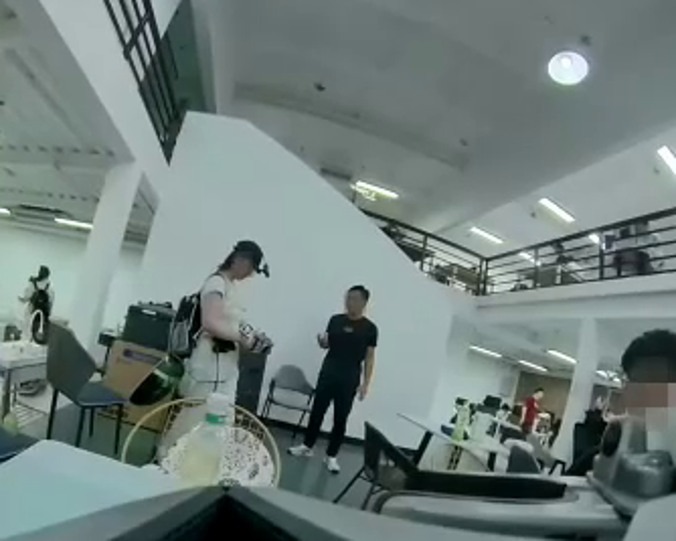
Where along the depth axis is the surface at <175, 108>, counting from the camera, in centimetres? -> 343.2 centimetres
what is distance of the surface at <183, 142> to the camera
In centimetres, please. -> 330.7 centimetres
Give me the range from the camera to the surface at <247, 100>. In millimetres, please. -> 5867 millimetres
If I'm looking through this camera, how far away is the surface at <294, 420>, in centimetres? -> 317.5 centimetres
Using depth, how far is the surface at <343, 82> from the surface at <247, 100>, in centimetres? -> 189.5 centimetres
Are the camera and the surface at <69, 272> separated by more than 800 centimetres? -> no
